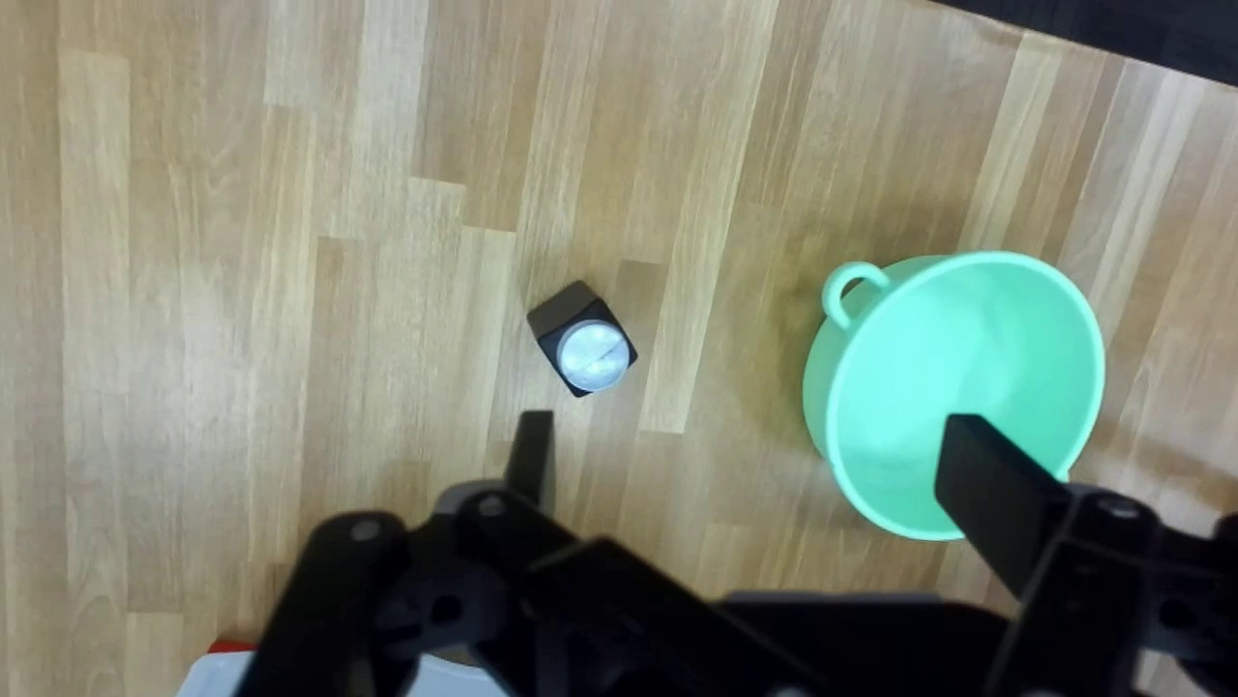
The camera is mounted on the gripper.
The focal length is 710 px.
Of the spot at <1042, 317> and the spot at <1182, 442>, the spot at <1042, 317> is higher.
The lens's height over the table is 36.1 centimeters.
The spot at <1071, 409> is 4.7 centimeters above the table.
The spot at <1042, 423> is 3.5 centimeters above the table.
